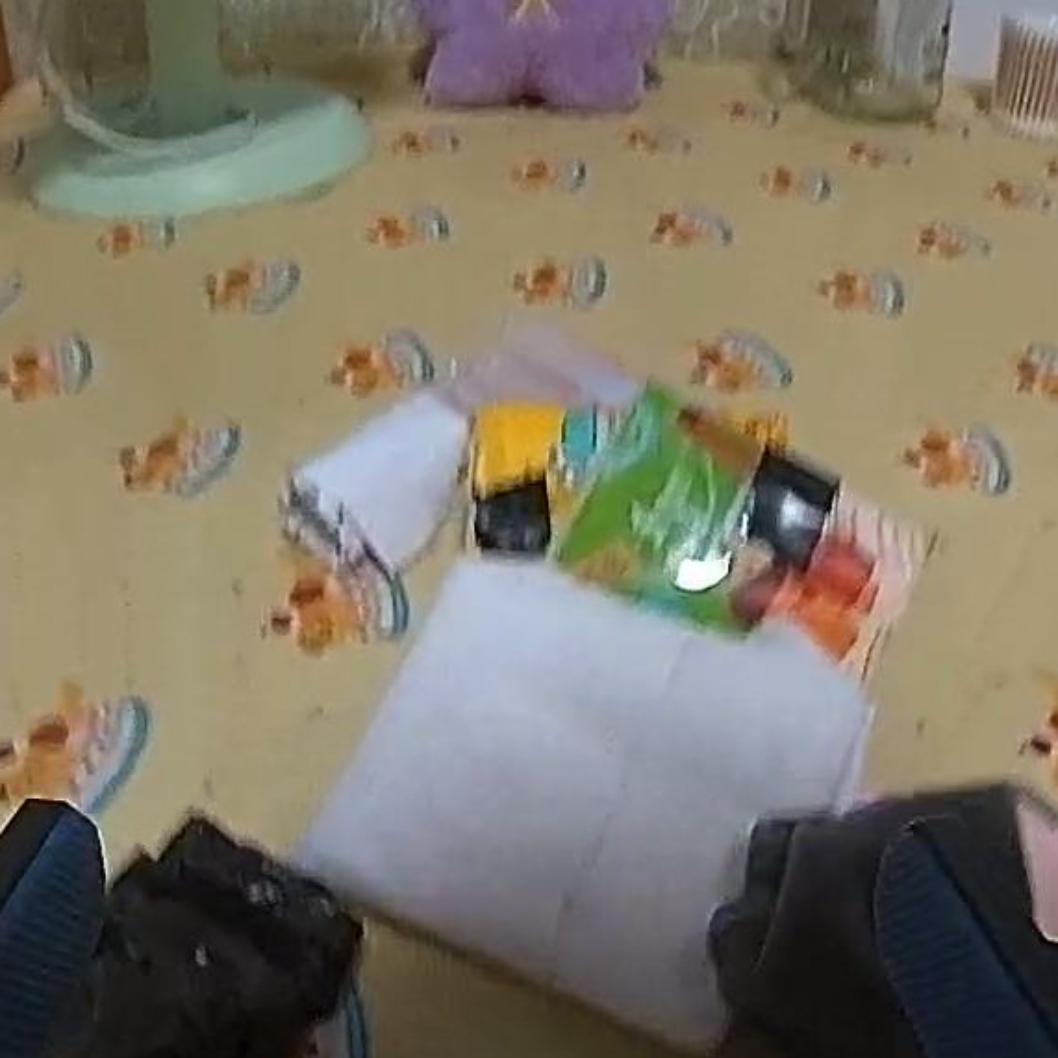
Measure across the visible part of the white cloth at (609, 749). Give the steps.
Real size: about 7.1 cm
Opposite edges: (511, 969), (669, 617)
Apparent size = sqrt((669 - 511)^2 + (969 - 617)^2) = 386 px
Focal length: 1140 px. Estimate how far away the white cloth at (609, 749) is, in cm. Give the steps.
Distance from the camera = focal length * real size / apparent size = 1140 * 7.1 / 386 = 21.0 cm
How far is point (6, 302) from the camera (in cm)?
42.3
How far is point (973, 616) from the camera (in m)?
0.274
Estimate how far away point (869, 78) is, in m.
0.592
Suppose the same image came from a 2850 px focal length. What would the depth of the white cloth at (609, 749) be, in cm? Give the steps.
Distance from the camera = focal length * real size / apparent size = 2850 * 7.1 / 386 = 52.4 cm
